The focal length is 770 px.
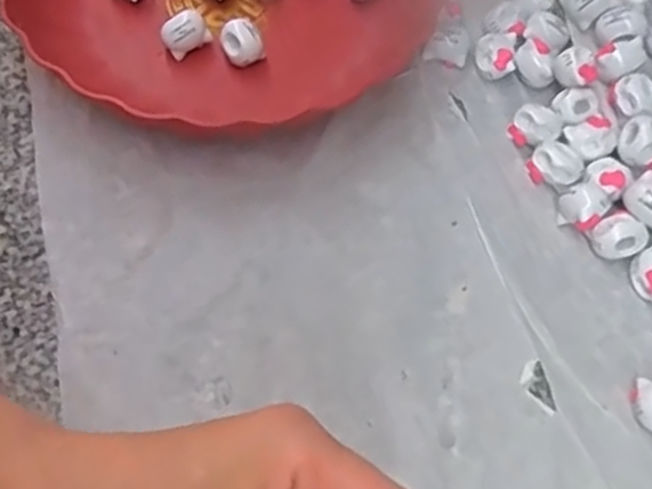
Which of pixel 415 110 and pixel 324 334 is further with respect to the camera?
pixel 415 110

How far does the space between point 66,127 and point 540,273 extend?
25.9 centimetres

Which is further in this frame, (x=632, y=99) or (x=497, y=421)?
(x=632, y=99)

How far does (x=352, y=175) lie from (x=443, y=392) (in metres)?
0.119

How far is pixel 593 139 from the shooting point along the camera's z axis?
41.0 centimetres

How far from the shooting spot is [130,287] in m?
0.376

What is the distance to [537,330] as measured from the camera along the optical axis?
0.378 metres

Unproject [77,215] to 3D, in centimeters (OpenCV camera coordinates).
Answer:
(-12.7, -1.5, 38.8)

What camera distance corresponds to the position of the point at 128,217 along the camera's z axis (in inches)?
15.38

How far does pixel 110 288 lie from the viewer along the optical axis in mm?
376

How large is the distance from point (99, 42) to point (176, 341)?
0.595ft

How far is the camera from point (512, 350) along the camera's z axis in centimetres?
37.3

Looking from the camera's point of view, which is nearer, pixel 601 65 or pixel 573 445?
pixel 573 445

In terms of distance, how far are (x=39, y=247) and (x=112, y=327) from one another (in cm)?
5.9

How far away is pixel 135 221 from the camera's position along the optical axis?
15.34 inches

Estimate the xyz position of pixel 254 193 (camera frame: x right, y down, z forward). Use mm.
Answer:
(-38, -27, 398)

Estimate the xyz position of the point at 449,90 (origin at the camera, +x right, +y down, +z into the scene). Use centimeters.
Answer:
(6.9, -8.7, 43.2)

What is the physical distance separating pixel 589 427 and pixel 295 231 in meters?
0.159

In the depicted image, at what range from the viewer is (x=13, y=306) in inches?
14.51

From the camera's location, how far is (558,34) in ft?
1.444

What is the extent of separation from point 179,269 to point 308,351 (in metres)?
0.074
